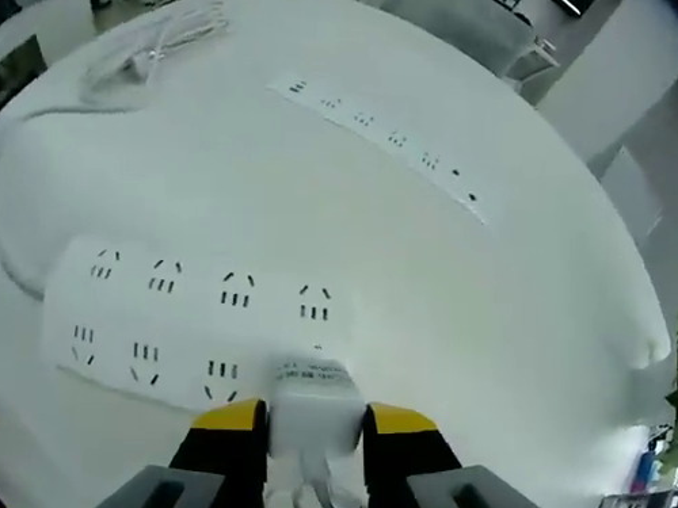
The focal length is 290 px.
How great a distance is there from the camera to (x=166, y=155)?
200 millimetres

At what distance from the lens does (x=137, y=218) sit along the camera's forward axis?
0.171 m

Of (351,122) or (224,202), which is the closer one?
(224,202)

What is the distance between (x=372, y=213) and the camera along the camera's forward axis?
0.231 m

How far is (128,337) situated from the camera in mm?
133

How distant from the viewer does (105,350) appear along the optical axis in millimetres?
124

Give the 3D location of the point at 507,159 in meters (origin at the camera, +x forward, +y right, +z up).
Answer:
(0.361, 0.254, 0.147)

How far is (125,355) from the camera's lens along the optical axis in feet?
0.420

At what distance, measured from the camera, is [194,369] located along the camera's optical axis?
0.461 feet

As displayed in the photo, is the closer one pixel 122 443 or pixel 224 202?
pixel 122 443

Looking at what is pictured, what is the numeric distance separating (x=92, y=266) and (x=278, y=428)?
165 mm

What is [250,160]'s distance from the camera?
219 mm

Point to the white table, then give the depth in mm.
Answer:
(522,309), 245 mm

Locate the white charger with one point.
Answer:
(315, 404)

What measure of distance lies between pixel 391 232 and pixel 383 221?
11 millimetres

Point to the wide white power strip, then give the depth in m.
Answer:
(191,319), 0.152 m

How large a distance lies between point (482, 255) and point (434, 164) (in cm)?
10.7

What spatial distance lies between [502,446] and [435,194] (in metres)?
0.244

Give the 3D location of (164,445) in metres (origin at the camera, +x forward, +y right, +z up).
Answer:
(0.118, -0.102, -0.112)

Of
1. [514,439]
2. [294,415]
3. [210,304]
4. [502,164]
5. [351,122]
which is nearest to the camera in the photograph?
[294,415]
